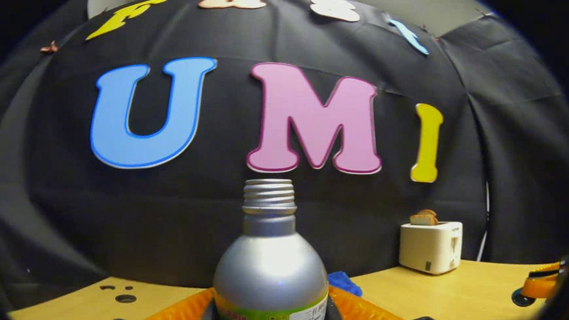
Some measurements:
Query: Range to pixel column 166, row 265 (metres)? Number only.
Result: 0.349
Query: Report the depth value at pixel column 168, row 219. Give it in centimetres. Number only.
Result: 35.5
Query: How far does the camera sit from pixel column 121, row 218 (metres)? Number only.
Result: 0.324
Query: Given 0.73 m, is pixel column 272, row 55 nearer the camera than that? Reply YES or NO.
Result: YES
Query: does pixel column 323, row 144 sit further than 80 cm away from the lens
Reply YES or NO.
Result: NO
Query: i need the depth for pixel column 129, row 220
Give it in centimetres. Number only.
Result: 33.0
